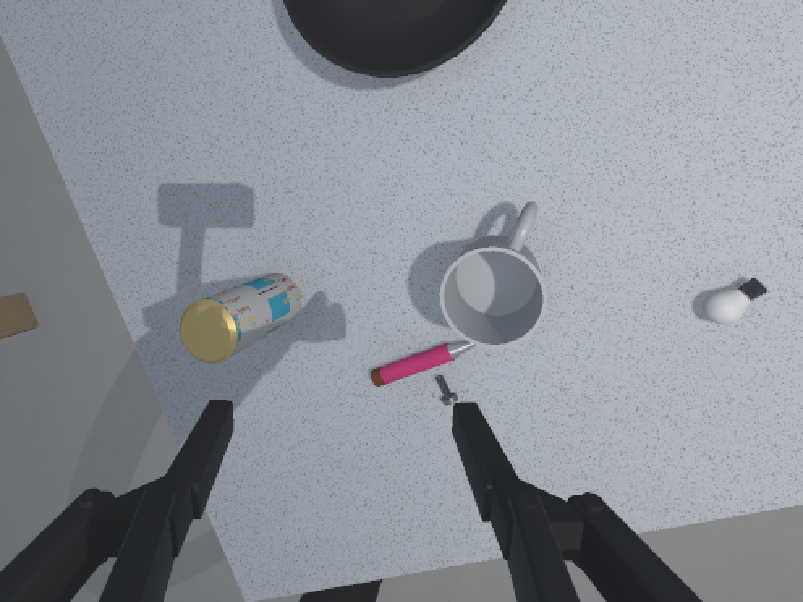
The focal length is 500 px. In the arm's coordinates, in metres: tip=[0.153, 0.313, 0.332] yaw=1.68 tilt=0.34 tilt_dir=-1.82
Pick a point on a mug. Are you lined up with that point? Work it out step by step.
Mug: pixel (496, 288)
Going straight down, the gripper lands at: (452, 266)
Offset right in the picture ≈ 0.040 m
Offset up in the picture ≈ -0.018 m
Picture right, in the arm's axes = (cos(yaw), sin(yaw)) = (cos(1.68), sin(1.68)) = (-0.109, 0.994)
Picture up, in the arm's axes = (-sin(yaw), cos(yaw)) = (-0.994, -0.109)
Move = offset right × picture right + offset up × picture up = 0.040 × (-0.109, 0.994) + (-0.018) × (-0.994, -0.109) = (0.014, 0.042) m
Target = tip + move = (0.153, 0.313) + (0.014, 0.042) = (0.167, 0.355) m
Distance to move = √(0.014² + 0.042²) = 0.044 m
Lined up (within 0.02 m)? 0.044 ≥ 0.02, so no
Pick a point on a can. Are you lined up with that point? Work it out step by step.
Can: pixel (238, 317)
Going straight down, the gripper lands at: (452, 266)
Offset right in the picture ≈ -0.152 m
Offset up in the picture ≈ -0.033 m
Picture right, in the arm's axes = (cos(yaw), sin(yaw)) = (cos(1.68), sin(1.68)) = (-0.109, 0.994)
Picture up, in the arm's axes = (-sin(yaw), cos(yaw)) = (-0.994, -0.109)
Move = offset right × picture right + offset up × picture up = -0.152 × (-0.109, 0.994) + (-0.033) × (-0.994, -0.109) = (0.049, -0.147) m
Target = tip + move = (0.153, 0.313) + (0.049, -0.147) = (0.202, 0.166) m
Distance to move = √(0.049² + (-0.147)²) = 0.155 m
Lined up (within 0.02 m)? 0.155 ≥ 0.02, so no
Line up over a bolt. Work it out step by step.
Bolt: pixel (446, 392)
Going straight down, the gripper lands at: (452, 266)
Offset right in the picture ≈ 0.000 m
Offset up in the picture ≈ -0.119 m
Picture right, in the arm's axes = (cos(yaw), sin(yaw)) = (cos(1.68), sin(1.68)) = (-0.109, 0.994)
Picture up, in the arm's axes = (-sin(yaw), cos(yaw)) = (-0.994, -0.109)
Move = offset right × picture right + offset up × picture up = 0.000 × (-0.109, 0.994) + (-0.119) × (-0.994, -0.109) = (0.118, 0.013) m
Target = tip + move = (0.153, 0.313) + (0.118, 0.013) = (0.271, 0.326) m
Distance to move = √(0.118² + 0.013²) = 0.119 m
Lined up to begin with (within 0.02 m)? 0.119 ≥ 0.02, so no
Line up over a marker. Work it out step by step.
Marker: pixel (418, 363)
Going straight down, the gripper lands at: (452, 266)
Offset right in the picture ≈ -0.026 m
Offset up in the picture ≈ -0.091 m
Picture right, in the arm's axes = (cos(yaw), sin(yaw)) = (cos(1.68), sin(1.68)) = (-0.109, 0.994)
Picture up, in the arm's axes = (-sin(yaw), cos(yaw)) = (-0.994, -0.109)
Move = offset right × picture right + offset up × picture up = -0.026 × (-0.109, 0.994) + (-0.091) × (-0.994, -0.109) = (0.093, -0.016) m
Target = tip + move = (0.153, 0.313) + (0.093, -0.016) = (0.246, 0.297) m
Distance to move = √(0.093² + (-0.016)²) = 0.094 m
Lined up to begin with (within 0.02 m)? 0.094 ≥ 0.02, so no
